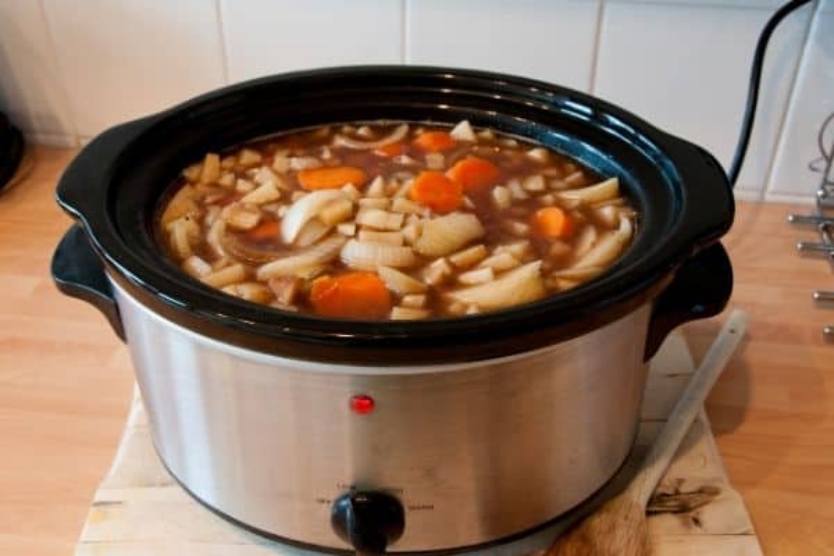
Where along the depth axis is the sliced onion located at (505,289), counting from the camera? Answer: 29.2 in
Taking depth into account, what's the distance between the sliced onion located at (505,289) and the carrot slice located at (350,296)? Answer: 3.2 in
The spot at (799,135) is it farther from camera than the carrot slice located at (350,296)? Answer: yep
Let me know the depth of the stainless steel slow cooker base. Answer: 27.7 in
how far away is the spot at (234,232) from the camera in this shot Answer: 32.2 in
